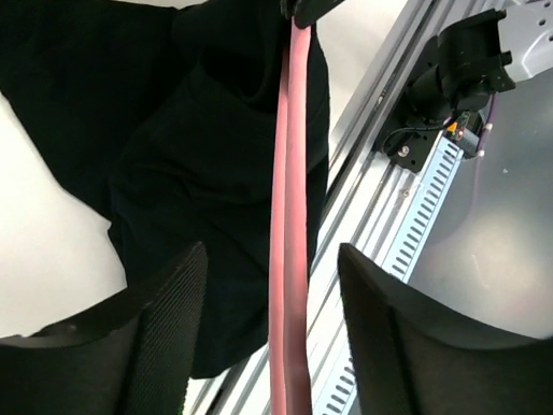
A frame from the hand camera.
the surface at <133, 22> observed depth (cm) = 44.4
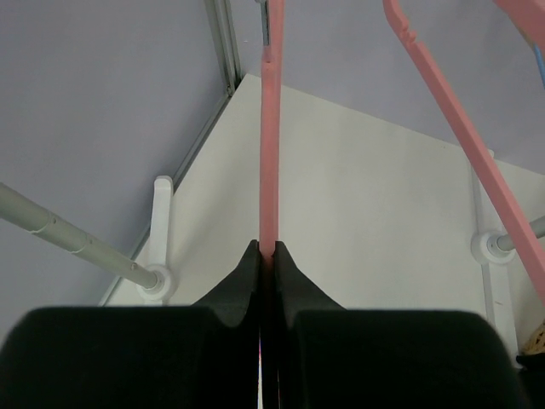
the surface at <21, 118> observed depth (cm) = 32.0
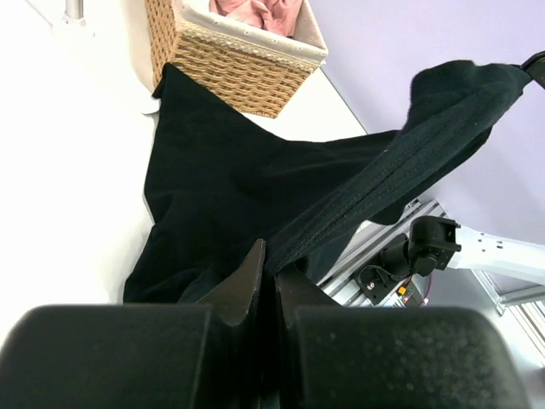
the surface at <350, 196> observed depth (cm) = 12.5
